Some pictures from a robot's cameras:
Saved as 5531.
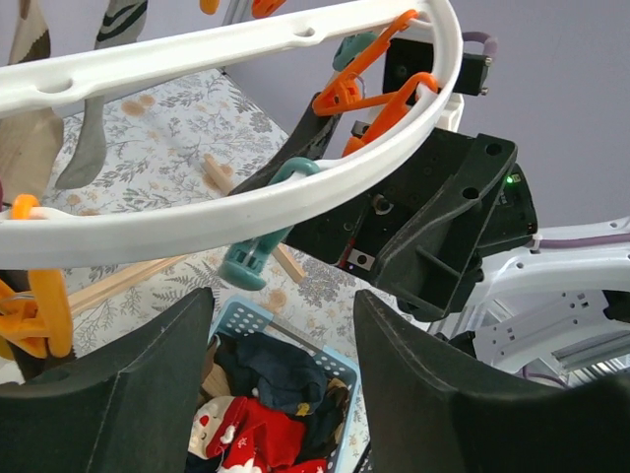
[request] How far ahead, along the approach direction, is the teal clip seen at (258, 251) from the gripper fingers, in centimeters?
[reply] approximately 1.4 centimeters
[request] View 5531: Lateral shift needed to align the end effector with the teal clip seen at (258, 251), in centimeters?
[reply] 0.9 centimeters left
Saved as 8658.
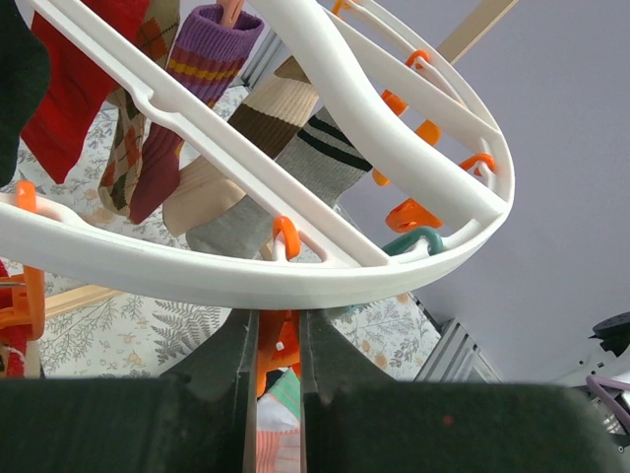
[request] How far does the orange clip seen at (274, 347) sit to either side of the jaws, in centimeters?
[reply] 0.2 centimeters left
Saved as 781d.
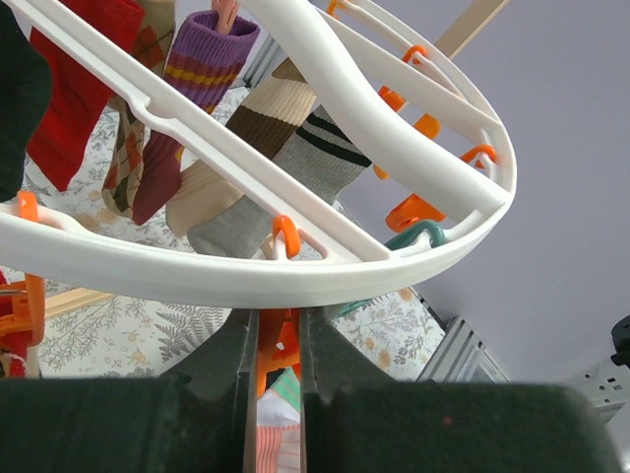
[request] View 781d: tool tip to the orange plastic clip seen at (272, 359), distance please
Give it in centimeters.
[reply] approximately 2.6 centimeters
